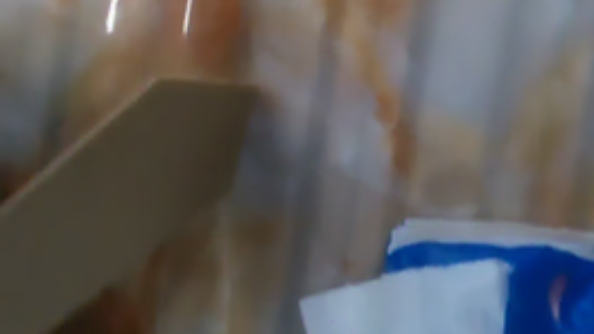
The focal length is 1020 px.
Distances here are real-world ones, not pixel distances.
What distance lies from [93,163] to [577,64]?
0.20 metres

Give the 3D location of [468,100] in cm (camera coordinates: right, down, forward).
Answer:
(7.4, -2.9, 43.8)

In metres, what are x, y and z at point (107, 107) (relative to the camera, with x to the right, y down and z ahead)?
(-0.084, -0.028, 0.481)

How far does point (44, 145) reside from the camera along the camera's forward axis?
1.610ft

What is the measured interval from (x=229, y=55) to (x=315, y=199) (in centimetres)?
7.5

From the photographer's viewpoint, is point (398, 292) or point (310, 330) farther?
point (310, 330)

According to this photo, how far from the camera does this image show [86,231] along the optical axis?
40.1 cm

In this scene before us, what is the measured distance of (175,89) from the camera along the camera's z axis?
1.364 ft

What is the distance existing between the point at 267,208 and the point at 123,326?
0.09 m

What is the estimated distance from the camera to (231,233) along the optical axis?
1.552 ft

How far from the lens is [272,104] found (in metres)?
0.46

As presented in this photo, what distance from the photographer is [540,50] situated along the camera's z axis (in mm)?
428

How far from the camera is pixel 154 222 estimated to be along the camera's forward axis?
43.5 centimetres

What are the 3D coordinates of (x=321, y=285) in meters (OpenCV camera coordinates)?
(0.011, 0.053, 0.465)

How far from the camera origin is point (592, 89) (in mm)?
423

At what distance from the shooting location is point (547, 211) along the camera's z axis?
17.09 inches

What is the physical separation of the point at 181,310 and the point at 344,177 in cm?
9.6

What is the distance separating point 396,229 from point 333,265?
0.04 metres

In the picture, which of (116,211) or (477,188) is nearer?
(116,211)

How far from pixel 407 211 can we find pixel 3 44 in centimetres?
20.0
